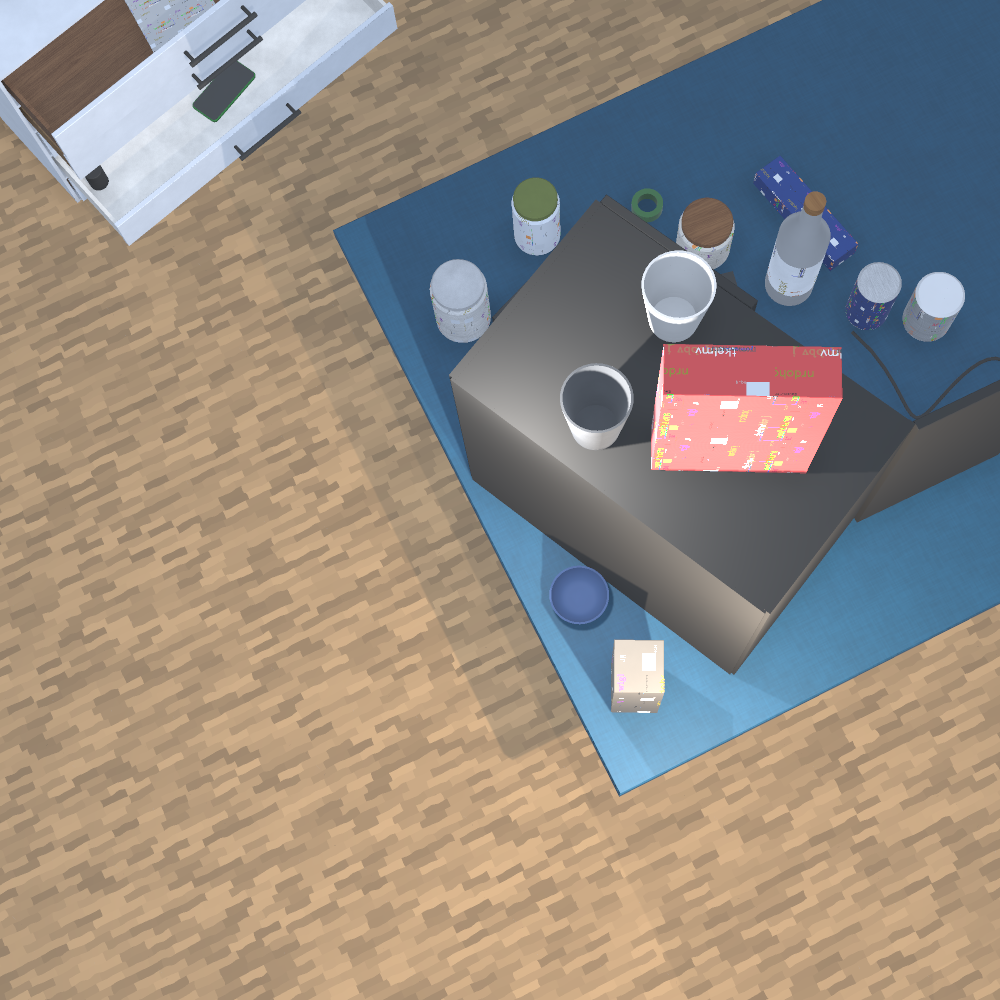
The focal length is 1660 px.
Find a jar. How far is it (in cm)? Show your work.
Pixel: (536, 216)
Edges: (513, 216), (559, 216)
Size in pixels = 559 − 513 = 46 px
Real size ≈ 7.0 cm
Distance from the camera = focal length × real size ÷ size in pixels = 1660 × 7.0 ÷ 46 = 252.6 cm
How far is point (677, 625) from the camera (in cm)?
242.5
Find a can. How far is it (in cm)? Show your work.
Pixel: (873, 295)
Edges: (854, 286), (892, 305)
Size in pixels = √((892 − 854)² + (305 − 286)²) = 42 px
Real size ≈ 6.4 cm
Distance from the camera = focal length × real size ÷ size in pixels = 1660 × 6.4 ÷ 42 = 253.0 cm
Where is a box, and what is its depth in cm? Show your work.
Pixel: (637, 676)
Edges: (611, 676), (663, 676)
Size in pixels = 663 − 611 = 52 px
Real size ≈ 7.1 cm
Distance from the camera = focal length × real size ÷ size in pixels = 1660 × 7.1 ÷ 52 = 226.7 cm
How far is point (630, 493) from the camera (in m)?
2.058
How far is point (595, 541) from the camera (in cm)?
232.6
